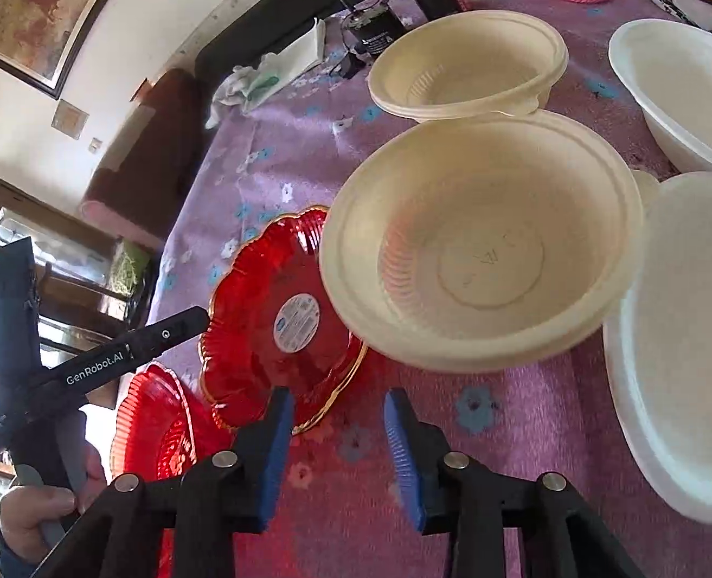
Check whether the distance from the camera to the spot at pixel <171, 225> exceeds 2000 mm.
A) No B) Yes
A
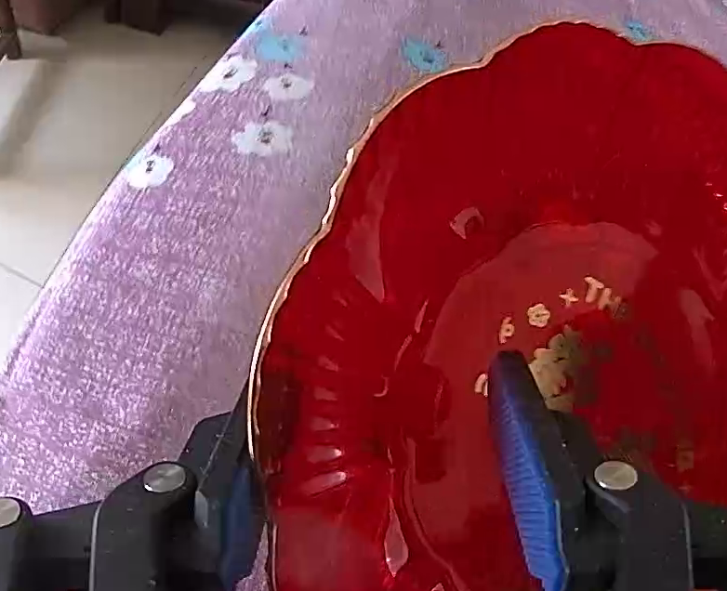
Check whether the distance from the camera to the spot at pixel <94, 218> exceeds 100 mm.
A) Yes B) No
A
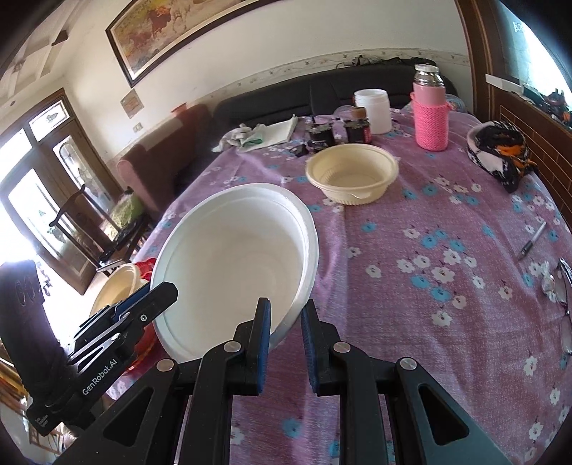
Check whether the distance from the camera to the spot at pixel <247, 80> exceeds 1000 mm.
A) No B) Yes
B
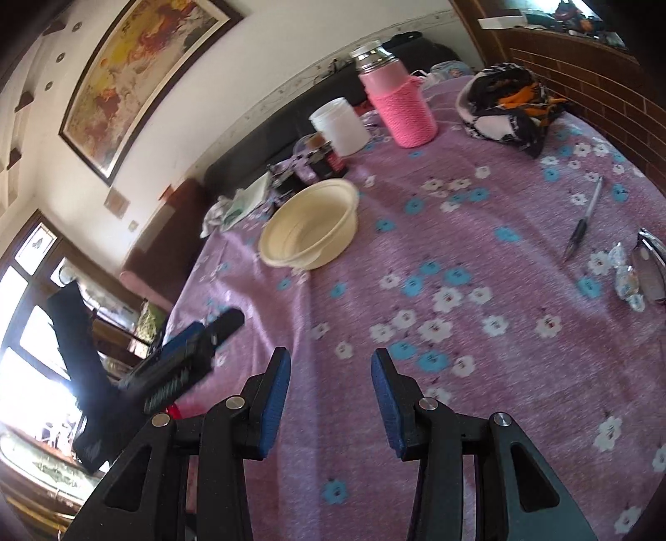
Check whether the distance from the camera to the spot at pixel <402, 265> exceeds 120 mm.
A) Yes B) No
A
